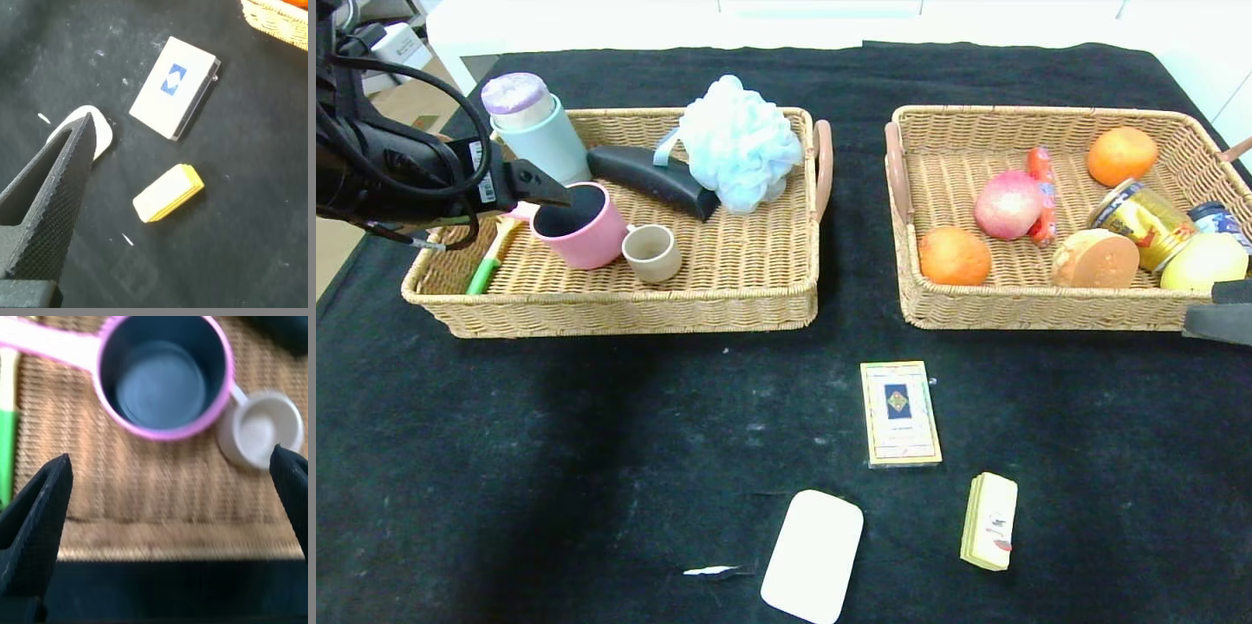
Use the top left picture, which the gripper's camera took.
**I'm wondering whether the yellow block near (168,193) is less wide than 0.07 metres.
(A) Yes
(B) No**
A

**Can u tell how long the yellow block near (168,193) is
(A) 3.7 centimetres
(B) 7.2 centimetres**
B

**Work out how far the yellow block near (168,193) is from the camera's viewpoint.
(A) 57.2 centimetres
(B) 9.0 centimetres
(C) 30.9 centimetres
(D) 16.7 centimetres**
C

